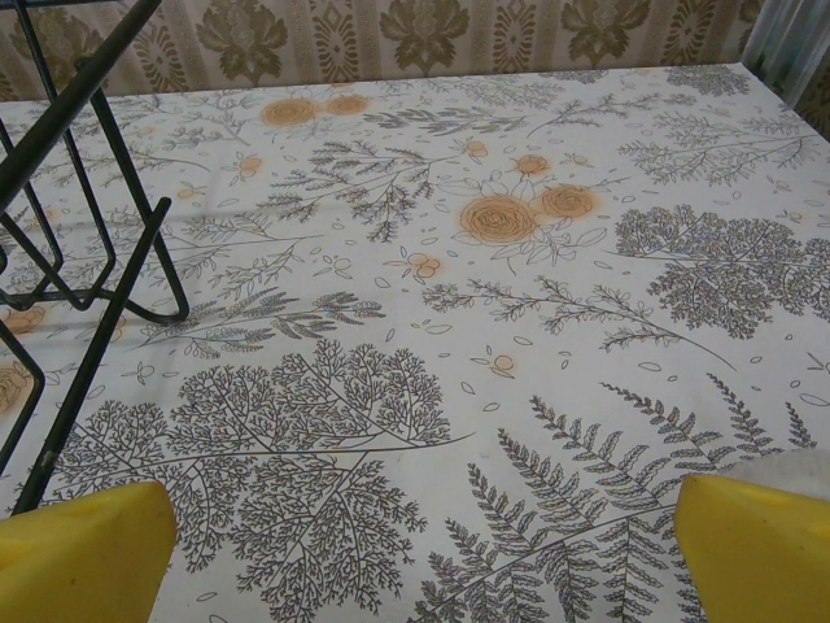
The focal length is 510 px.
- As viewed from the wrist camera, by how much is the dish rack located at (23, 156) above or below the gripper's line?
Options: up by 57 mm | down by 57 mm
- up by 57 mm
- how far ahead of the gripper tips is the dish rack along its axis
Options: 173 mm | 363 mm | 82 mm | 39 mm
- 39 mm
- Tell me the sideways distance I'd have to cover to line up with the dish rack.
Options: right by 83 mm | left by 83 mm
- left by 83 mm
